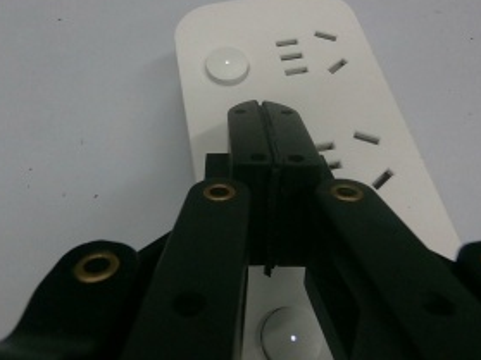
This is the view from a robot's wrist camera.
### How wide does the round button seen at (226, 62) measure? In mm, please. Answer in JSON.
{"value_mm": 14}

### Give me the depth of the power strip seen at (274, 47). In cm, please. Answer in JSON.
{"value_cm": 13.0}

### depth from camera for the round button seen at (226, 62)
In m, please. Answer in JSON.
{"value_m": 0.125}

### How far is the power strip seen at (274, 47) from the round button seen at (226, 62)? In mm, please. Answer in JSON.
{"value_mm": 19}

